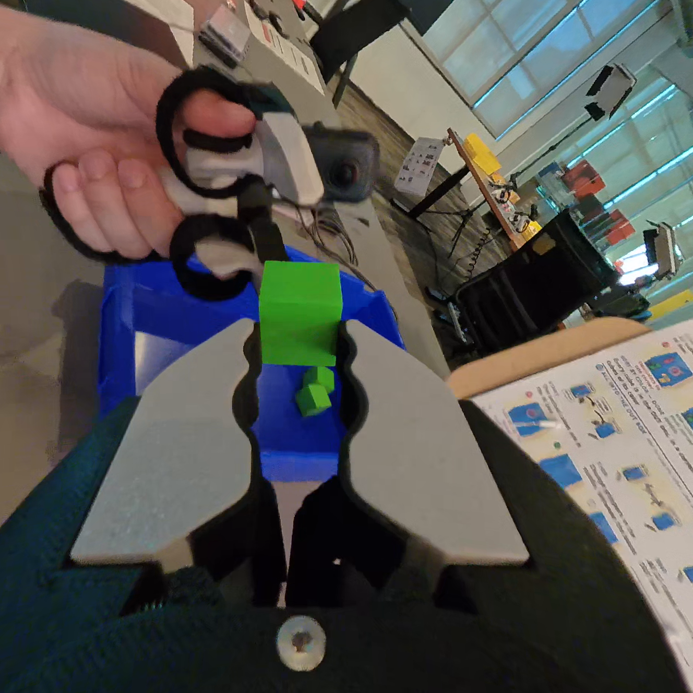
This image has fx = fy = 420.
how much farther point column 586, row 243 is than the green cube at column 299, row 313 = 181.5 cm
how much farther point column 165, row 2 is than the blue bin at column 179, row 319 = 44.4 cm
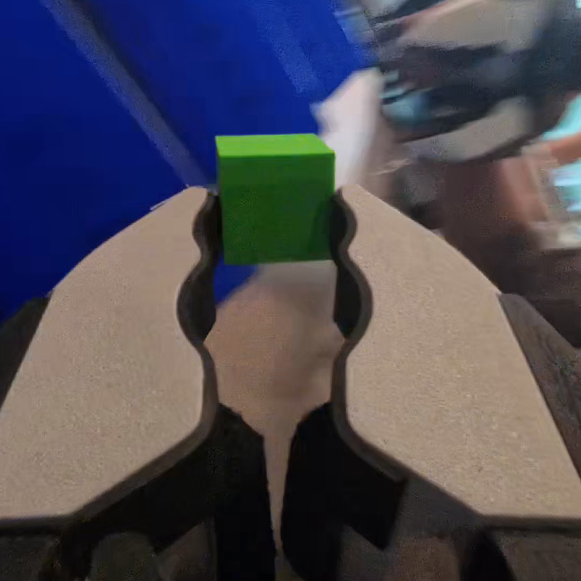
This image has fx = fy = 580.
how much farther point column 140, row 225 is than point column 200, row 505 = 3.2 cm
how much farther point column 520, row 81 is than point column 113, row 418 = 25.6 cm
